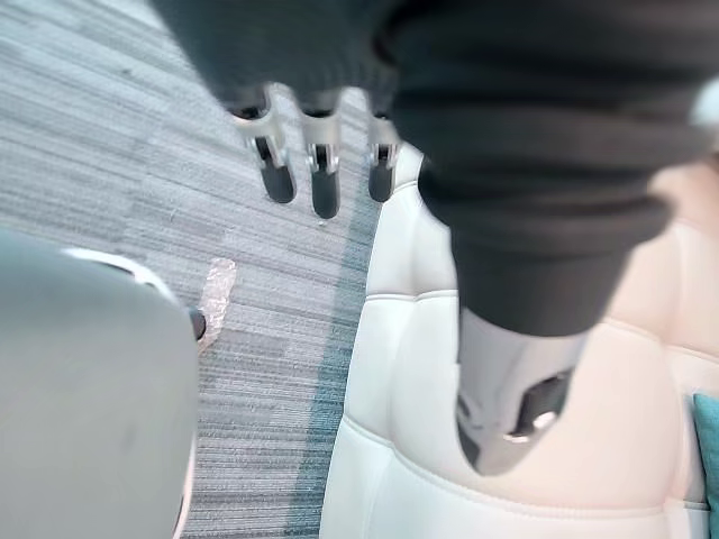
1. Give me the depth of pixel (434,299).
42.0 cm
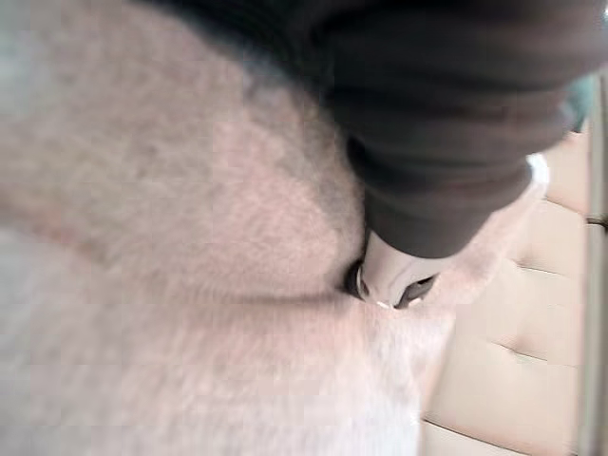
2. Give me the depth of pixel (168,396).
6.5 cm
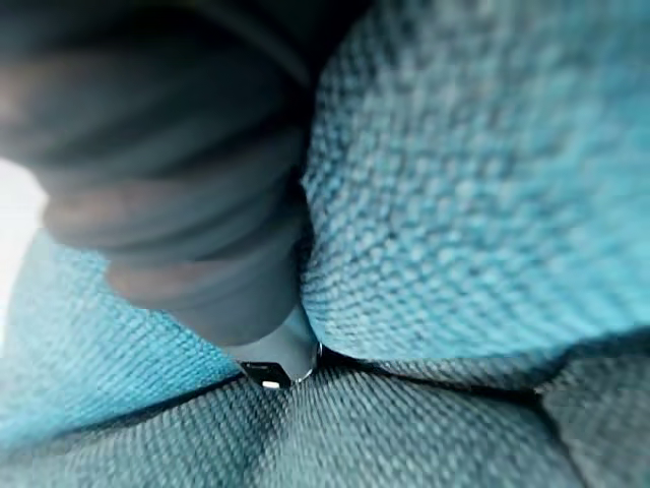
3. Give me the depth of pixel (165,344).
7.8 cm
